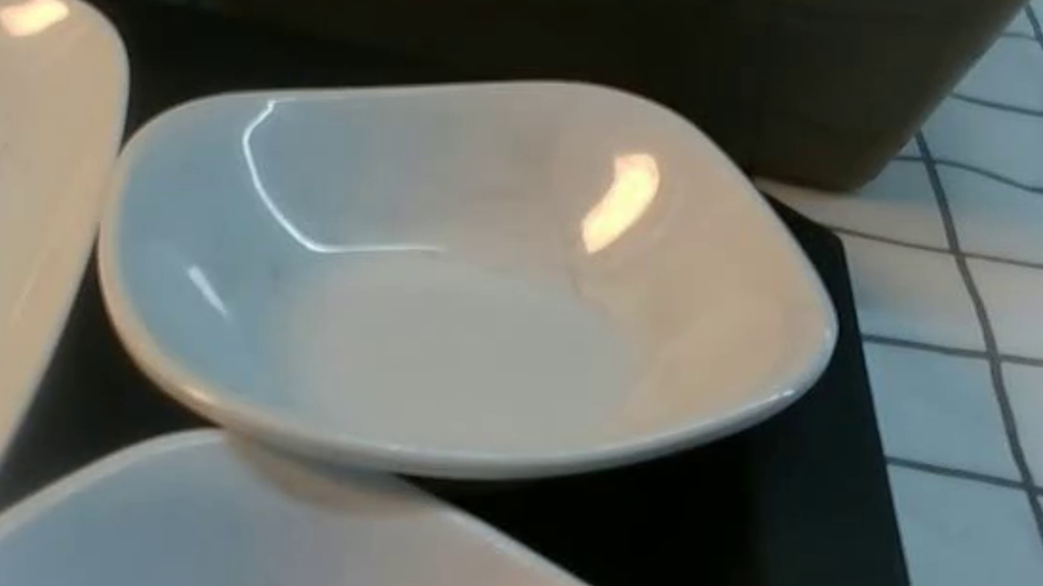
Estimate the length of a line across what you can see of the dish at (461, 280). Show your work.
Real span ≈ 13.6 cm
Opposite edges: (105, 295), (808, 268)
Apparent span = √((808 − 105)² + (295 − 268)²) = 704 px
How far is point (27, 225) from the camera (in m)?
0.360
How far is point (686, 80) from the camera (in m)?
0.423
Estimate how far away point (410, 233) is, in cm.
37.9
